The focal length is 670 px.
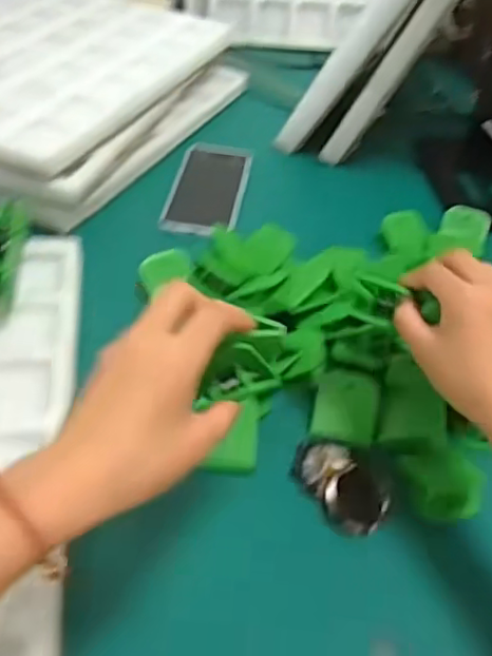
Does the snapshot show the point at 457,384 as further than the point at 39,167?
No

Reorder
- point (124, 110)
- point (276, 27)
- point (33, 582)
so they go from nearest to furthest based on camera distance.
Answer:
point (33, 582)
point (124, 110)
point (276, 27)

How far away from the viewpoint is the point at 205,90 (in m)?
0.903

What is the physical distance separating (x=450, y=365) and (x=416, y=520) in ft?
0.461

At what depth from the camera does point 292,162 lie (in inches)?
33.02

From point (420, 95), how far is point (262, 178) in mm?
333

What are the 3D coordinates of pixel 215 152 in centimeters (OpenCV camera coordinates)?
(-3.7, -21.4, 79.3)

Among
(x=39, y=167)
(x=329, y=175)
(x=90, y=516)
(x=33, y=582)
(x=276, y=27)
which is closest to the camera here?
(x=90, y=516)

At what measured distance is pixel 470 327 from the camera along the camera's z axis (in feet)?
1.358

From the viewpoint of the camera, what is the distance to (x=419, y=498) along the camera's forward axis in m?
0.506

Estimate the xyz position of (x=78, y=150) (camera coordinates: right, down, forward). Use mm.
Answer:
(-175, -186, 681)

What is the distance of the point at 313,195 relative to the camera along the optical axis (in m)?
0.828

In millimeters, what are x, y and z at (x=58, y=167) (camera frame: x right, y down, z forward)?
(-188, -161, 654)

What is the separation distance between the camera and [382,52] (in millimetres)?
724

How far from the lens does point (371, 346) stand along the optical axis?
0.572m

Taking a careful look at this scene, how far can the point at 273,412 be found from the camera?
0.558 metres

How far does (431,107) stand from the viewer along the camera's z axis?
964 mm

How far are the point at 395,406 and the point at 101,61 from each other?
554 mm

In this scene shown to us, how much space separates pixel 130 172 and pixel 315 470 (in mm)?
424

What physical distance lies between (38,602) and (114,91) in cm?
56.6

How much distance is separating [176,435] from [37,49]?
0.646m

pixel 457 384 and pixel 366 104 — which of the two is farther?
pixel 366 104
